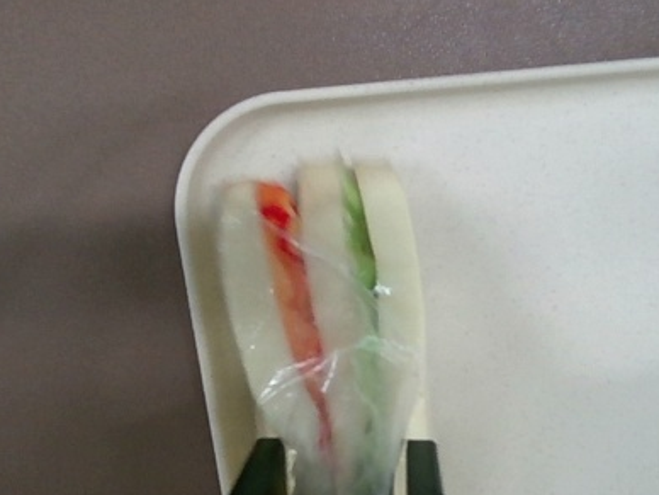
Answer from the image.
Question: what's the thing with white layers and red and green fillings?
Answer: it looks like a sandwich.

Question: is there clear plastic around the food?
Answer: yes, it's wrapped in clear plastic.

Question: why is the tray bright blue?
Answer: it's not blue, it's cream

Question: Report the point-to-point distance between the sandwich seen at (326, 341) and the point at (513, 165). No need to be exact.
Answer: 82 mm

